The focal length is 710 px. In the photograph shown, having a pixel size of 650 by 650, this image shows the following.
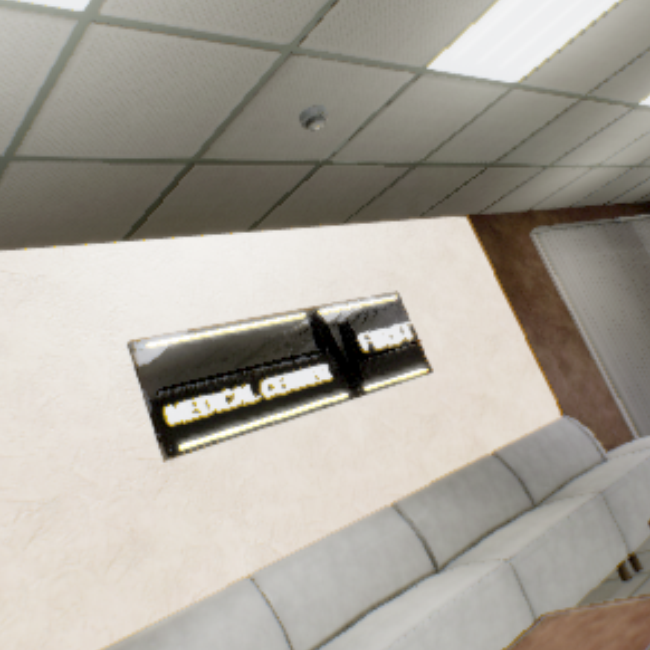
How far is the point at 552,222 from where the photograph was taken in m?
8.39

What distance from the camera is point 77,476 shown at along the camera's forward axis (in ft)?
13.3

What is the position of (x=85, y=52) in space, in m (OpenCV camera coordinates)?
(-0.96, -1.11, 2.82)

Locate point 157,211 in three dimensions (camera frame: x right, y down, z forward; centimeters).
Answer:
(-103, -74, 447)

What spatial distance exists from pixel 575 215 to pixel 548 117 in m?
3.67

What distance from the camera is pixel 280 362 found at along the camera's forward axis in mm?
4968

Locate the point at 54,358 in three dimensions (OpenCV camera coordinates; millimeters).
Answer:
(-1515, 156, 4203)

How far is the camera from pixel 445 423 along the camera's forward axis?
19.3 feet

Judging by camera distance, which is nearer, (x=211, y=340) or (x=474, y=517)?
(x=211, y=340)

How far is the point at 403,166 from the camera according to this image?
5287mm

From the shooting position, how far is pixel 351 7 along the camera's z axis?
314 cm

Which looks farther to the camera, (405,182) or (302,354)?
(405,182)

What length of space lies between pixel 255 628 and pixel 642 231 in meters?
7.84

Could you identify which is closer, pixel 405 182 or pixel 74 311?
pixel 74 311

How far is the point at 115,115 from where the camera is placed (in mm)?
3311

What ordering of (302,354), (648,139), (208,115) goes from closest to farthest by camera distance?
1. (208,115)
2. (302,354)
3. (648,139)

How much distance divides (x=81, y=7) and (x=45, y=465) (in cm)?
241

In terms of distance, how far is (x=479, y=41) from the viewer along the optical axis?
12.7 ft

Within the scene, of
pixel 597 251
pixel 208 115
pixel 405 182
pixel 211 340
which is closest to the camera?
pixel 208 115

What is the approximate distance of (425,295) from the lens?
639 cm

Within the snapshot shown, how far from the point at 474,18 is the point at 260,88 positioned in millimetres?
1214

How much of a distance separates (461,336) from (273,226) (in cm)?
208

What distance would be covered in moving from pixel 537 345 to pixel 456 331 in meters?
1.13
